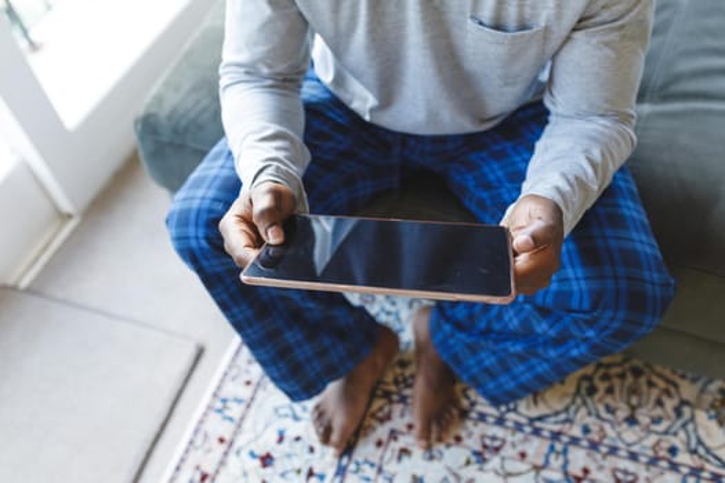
<question>What is the length of the tablet at its widest or tallest, whichever is longer? (in centimeters)</question>
<answer>23.6</answer>
<question>Which sits closer to the camera, the tablet or the blue plaid pajama pants, in this frame?</question>
<answer>tablet</answer>
